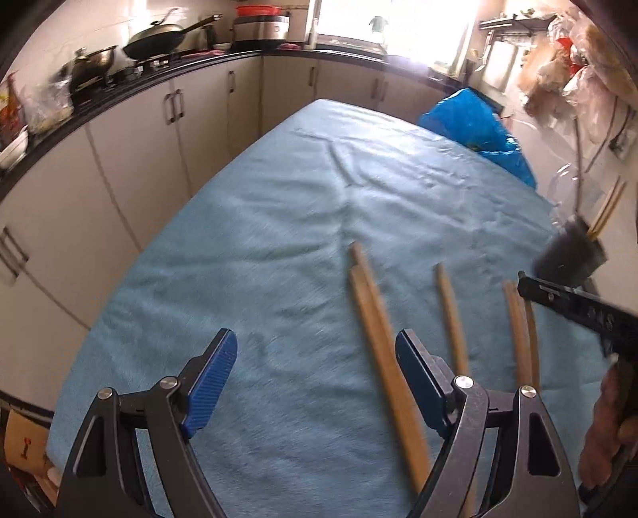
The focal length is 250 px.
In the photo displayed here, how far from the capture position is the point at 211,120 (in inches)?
37.46

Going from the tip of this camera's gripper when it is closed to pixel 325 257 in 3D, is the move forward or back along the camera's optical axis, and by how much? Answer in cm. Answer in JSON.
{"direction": "forward", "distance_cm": 6.1}

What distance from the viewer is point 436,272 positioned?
0.201m

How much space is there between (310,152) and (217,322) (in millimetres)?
238

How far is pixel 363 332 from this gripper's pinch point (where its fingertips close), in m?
0.043

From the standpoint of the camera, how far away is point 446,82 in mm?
1216

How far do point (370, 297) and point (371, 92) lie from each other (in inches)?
55.00

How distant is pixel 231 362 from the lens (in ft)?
0.339

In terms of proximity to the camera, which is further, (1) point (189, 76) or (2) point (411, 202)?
(1) point (189, 76)

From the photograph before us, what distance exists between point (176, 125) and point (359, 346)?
1047 mm

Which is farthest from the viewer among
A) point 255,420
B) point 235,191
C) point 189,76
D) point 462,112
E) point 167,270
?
point 189,76

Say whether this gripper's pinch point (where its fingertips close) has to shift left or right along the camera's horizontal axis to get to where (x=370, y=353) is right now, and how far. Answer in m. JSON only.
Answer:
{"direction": "right", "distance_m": 0.035}

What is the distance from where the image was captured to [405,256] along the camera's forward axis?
206mm

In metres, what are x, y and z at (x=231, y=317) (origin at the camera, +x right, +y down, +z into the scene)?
(-0.055, 0.033, 0.150)

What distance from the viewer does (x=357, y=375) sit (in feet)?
0.459

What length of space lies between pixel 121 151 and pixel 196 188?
54.3 centimetres

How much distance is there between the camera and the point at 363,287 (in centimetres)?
17.7

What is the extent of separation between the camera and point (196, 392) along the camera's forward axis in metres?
0.068

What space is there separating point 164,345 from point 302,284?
4.12 inches

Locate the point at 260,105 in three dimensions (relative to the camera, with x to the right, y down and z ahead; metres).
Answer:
(-0.370, -1.057, 1.327)

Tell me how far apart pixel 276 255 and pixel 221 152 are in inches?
49.77

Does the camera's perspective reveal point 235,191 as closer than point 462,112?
Yes

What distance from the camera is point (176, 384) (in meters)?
0.068

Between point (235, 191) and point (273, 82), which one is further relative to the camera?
point (273, 82)

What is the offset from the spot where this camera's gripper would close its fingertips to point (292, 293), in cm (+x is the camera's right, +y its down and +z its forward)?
(-1.7, -1.7, 3.8)

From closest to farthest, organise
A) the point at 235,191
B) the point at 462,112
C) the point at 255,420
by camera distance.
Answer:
the point at 255,420 < the point at 235,191 < the point at 462,112

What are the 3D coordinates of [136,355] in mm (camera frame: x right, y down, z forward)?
(-118, 58, 120)
